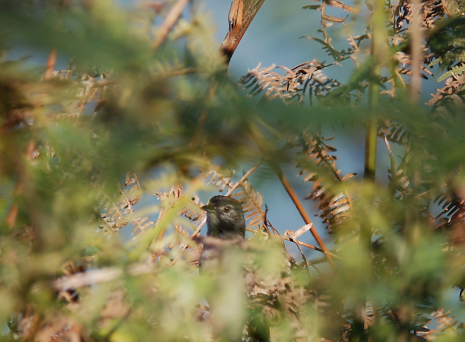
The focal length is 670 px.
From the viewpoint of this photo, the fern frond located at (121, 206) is 14 inches away.
